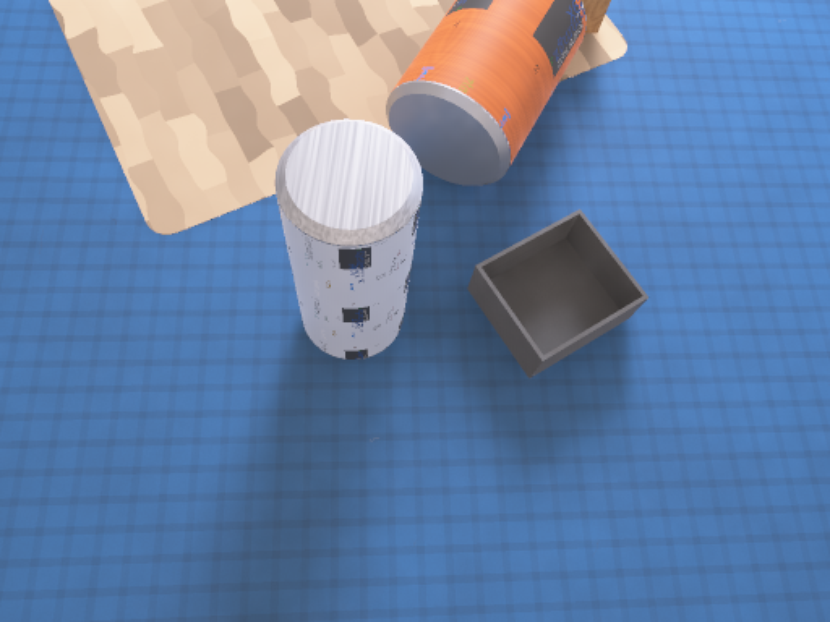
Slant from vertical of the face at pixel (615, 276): 1°
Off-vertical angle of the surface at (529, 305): 90°
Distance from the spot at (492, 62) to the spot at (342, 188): 0.145 metres
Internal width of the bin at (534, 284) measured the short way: 0.055 metres
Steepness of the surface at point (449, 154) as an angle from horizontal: 90°
